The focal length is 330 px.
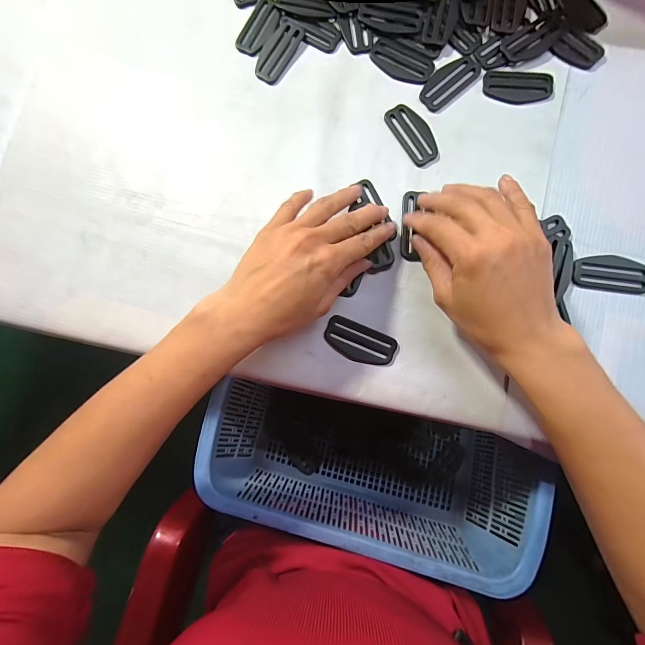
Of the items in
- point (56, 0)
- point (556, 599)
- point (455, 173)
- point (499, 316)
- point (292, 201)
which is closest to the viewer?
point (499, 316)

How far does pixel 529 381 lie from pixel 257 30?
0.385m

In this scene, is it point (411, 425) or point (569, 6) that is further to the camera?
point (411, 425)

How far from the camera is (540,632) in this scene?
0.393 metres

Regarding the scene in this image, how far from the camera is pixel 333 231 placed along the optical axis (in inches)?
9.30

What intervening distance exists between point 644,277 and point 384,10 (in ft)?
1.073

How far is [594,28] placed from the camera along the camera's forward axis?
294 mm

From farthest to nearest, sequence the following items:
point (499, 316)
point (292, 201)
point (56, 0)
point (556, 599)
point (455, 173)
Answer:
point (556, 599) → point (56, 0) → point (455, 173) → point (292, 201) → point (499, 316)

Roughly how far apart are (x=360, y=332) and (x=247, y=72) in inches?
10.55

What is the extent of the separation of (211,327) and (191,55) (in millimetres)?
289

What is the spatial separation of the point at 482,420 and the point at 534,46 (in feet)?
1.106

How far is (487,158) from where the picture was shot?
0.289m

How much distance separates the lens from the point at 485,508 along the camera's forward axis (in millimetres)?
380

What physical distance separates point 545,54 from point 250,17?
277mm

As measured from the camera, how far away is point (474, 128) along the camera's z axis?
29.1cm

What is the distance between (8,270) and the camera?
29.9 centimetres

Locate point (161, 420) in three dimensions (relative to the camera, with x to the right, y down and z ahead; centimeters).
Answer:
(-10.9, 6.6, 22.0)

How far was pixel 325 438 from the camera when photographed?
0.442 metres

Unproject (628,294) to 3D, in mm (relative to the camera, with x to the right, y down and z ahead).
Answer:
(250, -23, 267)

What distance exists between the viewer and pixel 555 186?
28.1cm

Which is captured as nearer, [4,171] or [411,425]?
[4,171]

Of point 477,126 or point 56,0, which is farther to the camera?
point 56,0

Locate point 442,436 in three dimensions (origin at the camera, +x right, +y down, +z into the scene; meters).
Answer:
(0.161, 0.152, 0.438)
